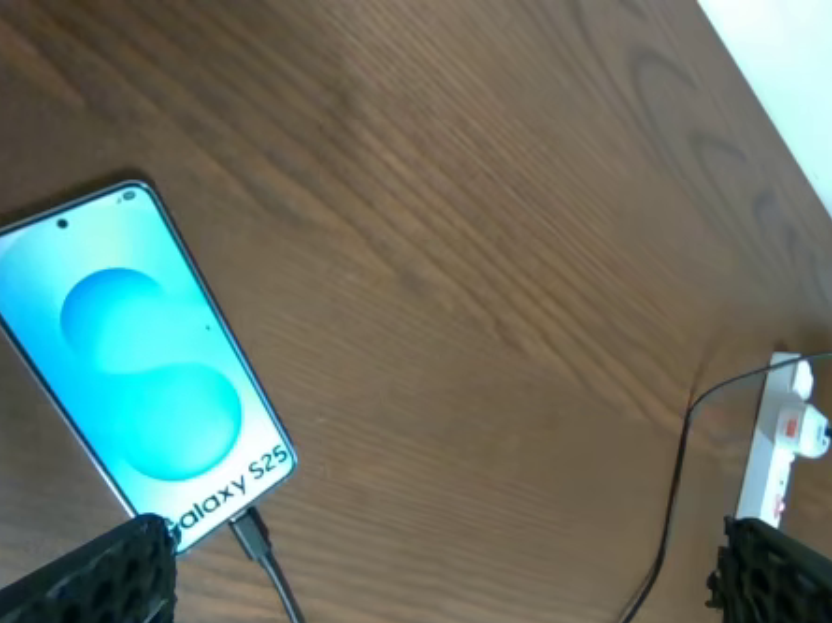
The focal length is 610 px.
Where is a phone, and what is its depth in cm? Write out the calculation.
Position in the image: (85, 277)
Opposite edges: (46, 211), (243, 507)
Size in the image = sqrt((243 - 46)^2 + (507 - 211)^2) = 356 px
Physical size: about 14.3 cm
Depth = focal length * physical size / size in the image = 610 * 14.3 / 356 = 24.5 cm
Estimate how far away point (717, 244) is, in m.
0.56
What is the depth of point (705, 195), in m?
0.55
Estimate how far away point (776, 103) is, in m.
0.60
